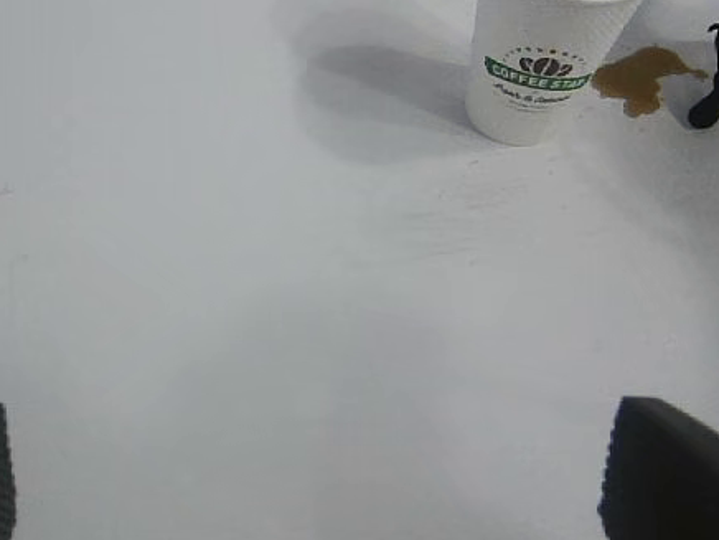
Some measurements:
The spot at (x=451, y=66) has a depth from the camera of 0.509 metres.
The camera sees the spot at (x=83, y=85) at a depth of 0.472 metres.
Seen from the camera, the spot at (x=258, y=395) lies at a depth of 0.384 metres.
Depth-wise, the spot at (x=411, y=48) exceeds the spot at (x=444, y=304) by 0.095 metres.
In this image, the depth of the spot at (x=165, y=170) is roughly 0.446 metres.
The Euclidean distance from the spot at (x=165, y=170) to the spot at (x=444, y=304) measures 0.162 metres.
The spot at (x=465, y=372) sits 0.401 metres from the camera.
